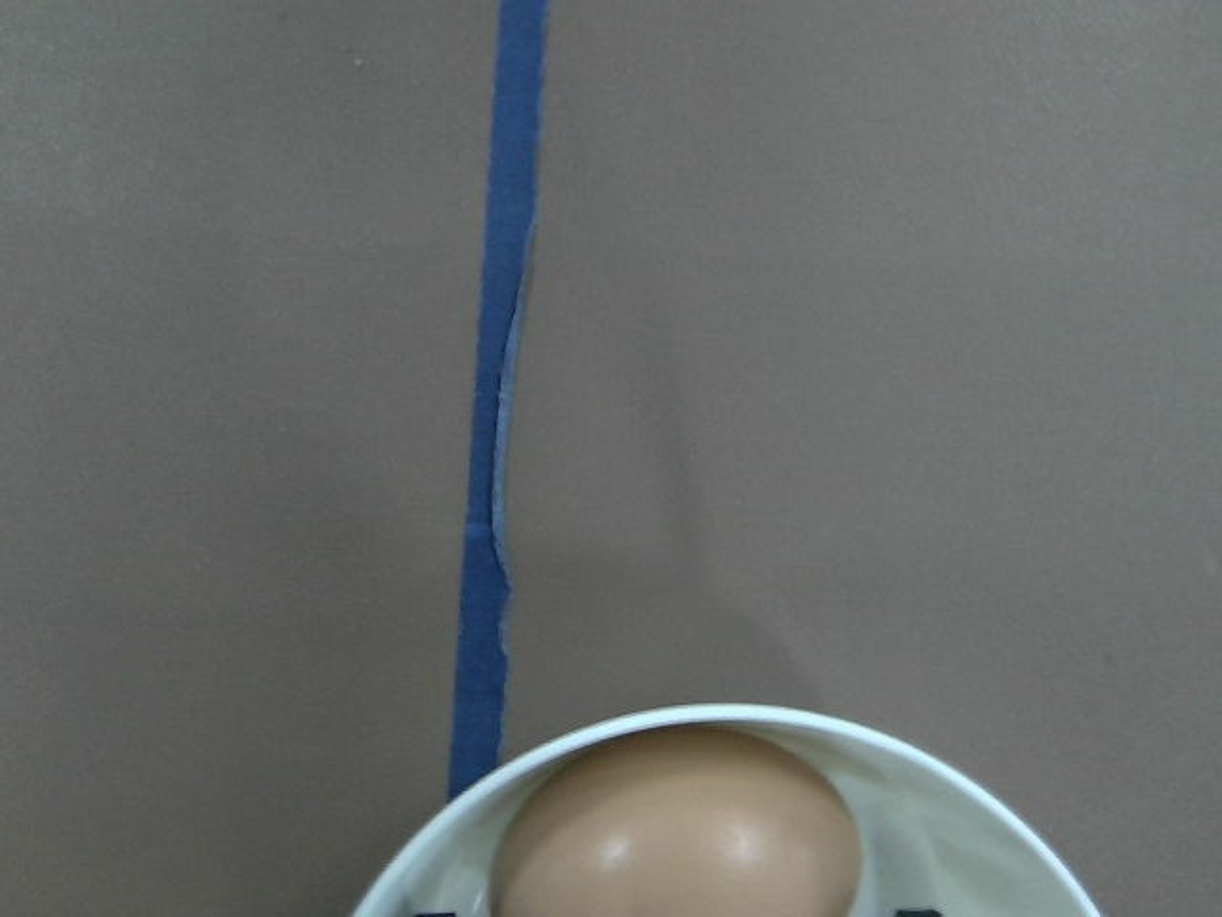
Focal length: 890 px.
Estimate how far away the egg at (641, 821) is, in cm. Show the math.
True size ≈ 5.7 cm
Opposite edges: (512, 821), (852, 821)
Size in pixels = 852 - 512 = 340 px
Distance from the camera = focal length * true size / size in pixels = 890 * 5.7 / 340 = 14.9 cm
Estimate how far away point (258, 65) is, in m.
0.181
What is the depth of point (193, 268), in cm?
17.8
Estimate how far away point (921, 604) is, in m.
0.174
